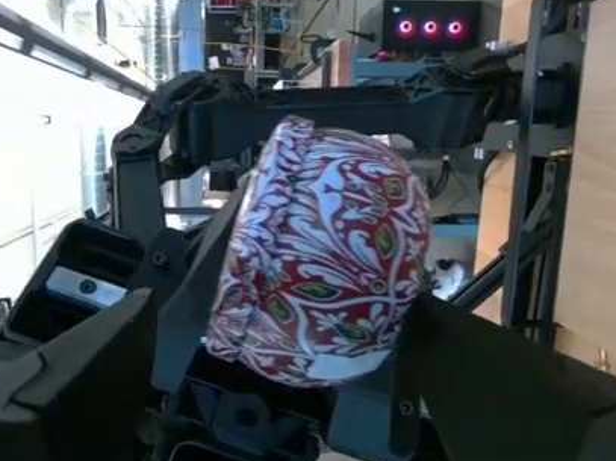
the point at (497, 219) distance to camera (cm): 68.9
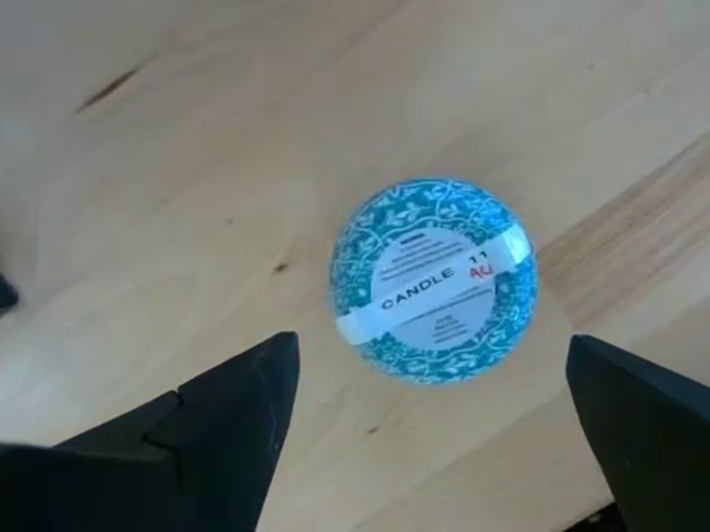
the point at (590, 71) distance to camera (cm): 15.1
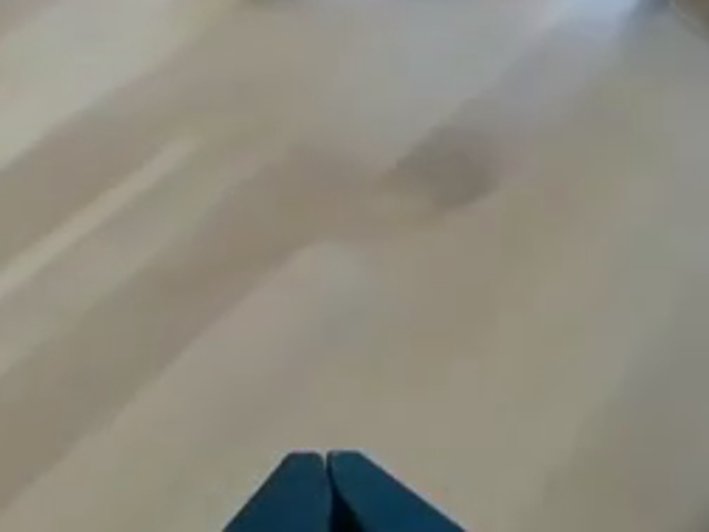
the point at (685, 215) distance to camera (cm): 36.0
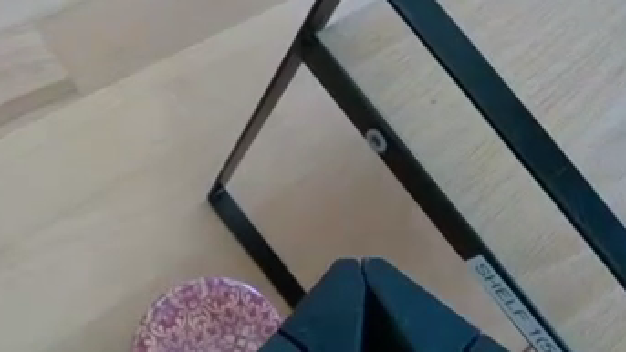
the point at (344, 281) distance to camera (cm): 9.2
